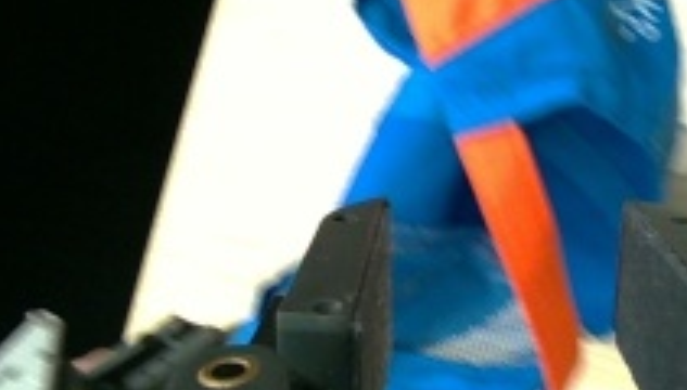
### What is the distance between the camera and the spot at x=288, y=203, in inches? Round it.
20 in.

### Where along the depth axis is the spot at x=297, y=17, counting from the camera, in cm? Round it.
55 cm.

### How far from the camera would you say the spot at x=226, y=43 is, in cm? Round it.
63 cm.

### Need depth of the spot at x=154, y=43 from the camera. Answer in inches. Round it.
45 in.

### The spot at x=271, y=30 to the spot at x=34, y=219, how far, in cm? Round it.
68 cm.

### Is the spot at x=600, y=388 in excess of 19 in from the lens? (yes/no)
No.

